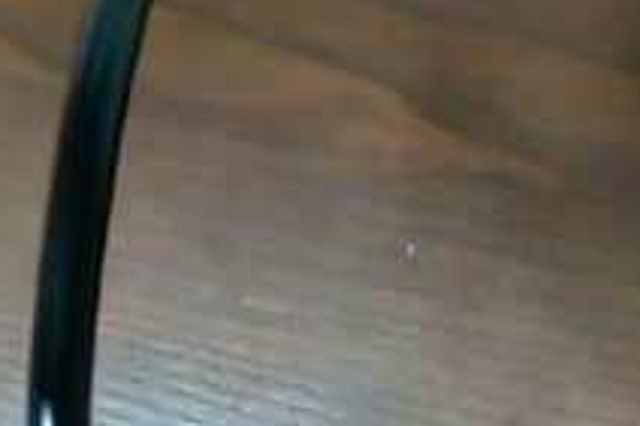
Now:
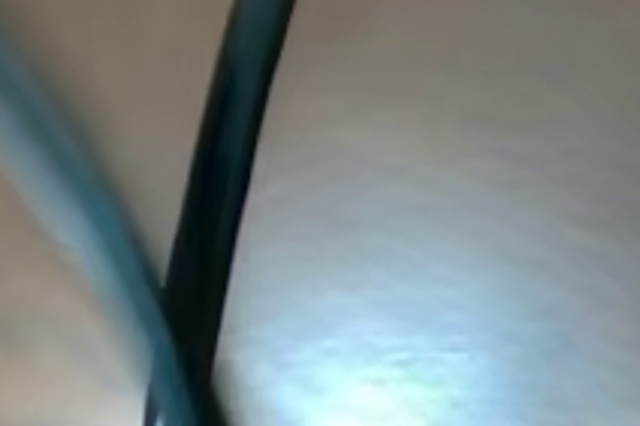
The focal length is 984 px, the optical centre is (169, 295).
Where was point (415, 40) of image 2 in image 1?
out of view
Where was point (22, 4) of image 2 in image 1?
out of view
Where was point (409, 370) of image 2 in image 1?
out of view
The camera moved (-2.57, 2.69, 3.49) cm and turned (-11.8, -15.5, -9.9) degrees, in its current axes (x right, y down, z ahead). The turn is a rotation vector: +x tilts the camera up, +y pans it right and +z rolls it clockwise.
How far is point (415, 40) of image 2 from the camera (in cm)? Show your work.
Same point in image 1: out of view, so can't triangulate
Depth ≈ 18.5 cm
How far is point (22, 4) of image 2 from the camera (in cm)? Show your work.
Same point in image 1: out of view, so can't triangulate
Depth ≈ 23.7 cm
